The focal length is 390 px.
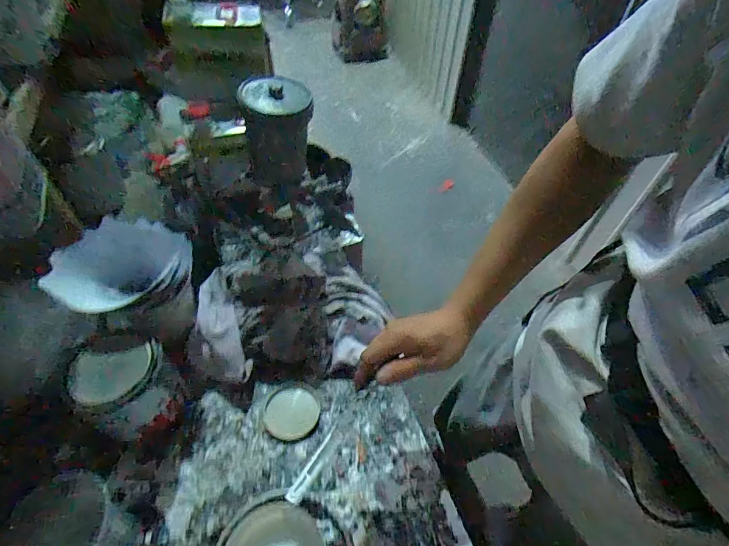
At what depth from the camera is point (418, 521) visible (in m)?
0.48

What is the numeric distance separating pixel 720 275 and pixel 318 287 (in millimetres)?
500

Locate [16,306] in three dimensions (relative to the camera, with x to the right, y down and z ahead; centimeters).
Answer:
(-39.5, 3.8, 43.9)

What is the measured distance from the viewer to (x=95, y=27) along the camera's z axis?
0.76 metres

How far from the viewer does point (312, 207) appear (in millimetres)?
715

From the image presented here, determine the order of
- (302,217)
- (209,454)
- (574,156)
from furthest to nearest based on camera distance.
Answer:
(302,217) > (209,454) > (574,156)

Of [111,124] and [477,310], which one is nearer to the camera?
[477,310]

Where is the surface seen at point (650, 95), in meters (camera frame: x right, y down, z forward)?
(0.205, -0.127, 0.277)

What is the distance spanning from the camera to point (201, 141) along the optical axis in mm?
713

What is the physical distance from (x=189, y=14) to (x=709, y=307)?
81.9 cm

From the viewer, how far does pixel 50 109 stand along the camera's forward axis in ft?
2.42

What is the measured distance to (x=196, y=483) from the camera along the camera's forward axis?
491mm

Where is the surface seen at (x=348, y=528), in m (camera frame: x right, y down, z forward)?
(-0.019, 0.296, 0.449)

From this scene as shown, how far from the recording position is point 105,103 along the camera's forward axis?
797 millimetres

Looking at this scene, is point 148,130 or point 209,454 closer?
point 209,454

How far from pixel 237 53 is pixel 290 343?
0.58 m

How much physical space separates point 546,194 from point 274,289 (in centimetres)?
39.2

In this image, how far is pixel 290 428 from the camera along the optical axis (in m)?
0.54

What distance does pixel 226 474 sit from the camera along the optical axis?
501 mm

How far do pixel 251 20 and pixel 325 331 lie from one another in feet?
2.00

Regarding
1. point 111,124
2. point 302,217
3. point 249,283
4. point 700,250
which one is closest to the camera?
point 700,250

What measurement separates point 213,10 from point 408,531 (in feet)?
2.85

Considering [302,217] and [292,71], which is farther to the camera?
[292,71]
